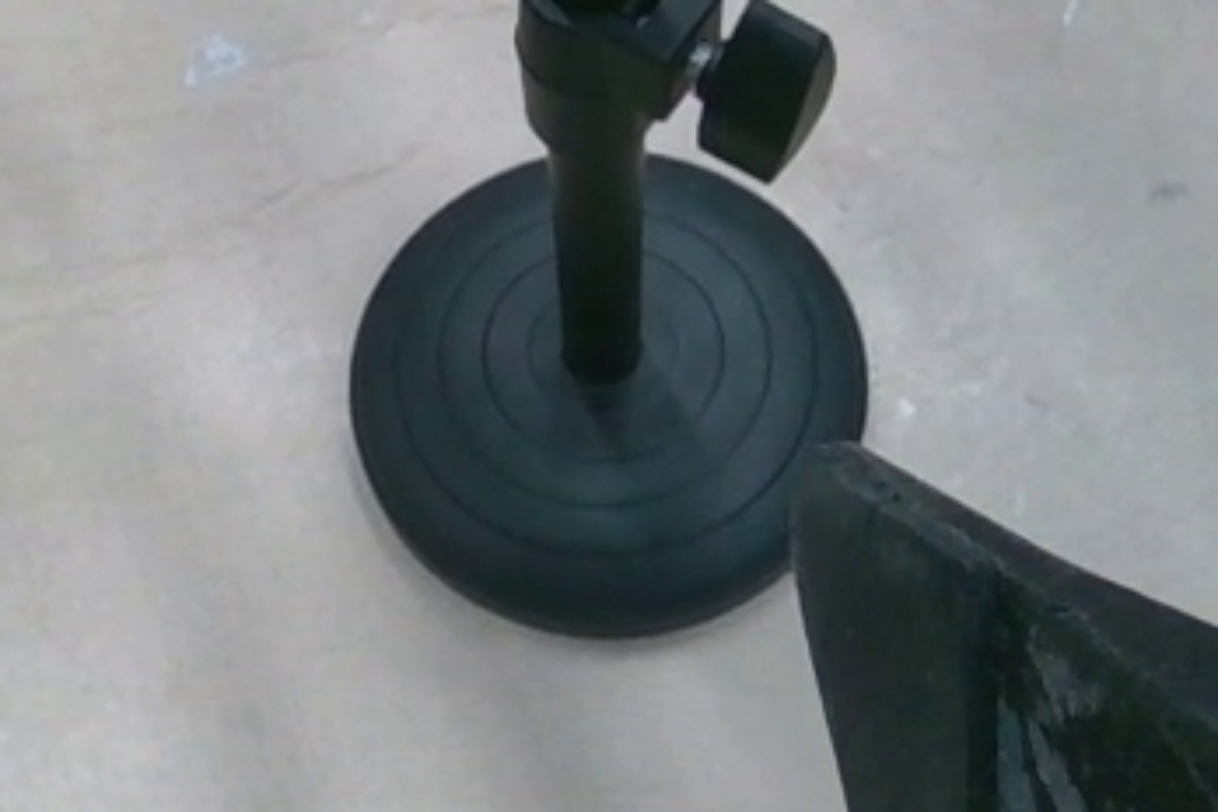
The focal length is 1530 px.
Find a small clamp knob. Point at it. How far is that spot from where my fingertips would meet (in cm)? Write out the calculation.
Where the fingertips would meet: at (369, 474), depth ≈ 15.0 cm
Small clamp knob: at (764, 82), depth ≈ 20.6 cm
Forward = object depth - fingertip depth = 20.6 - 15.0 = 5.6 cm
Right of the fingertips ≈ 5.3 cm
Down from the fingertips ≈ -4.7 cm
Straight-line distance = sqrt(forward^2 + right^2 + down^2) = sqrt(5.6^2 + 5.3^2 + (-4.7)^2) = 9.0 cm
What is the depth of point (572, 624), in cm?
31.2
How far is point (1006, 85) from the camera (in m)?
0.361
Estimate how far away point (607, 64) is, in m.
0.213
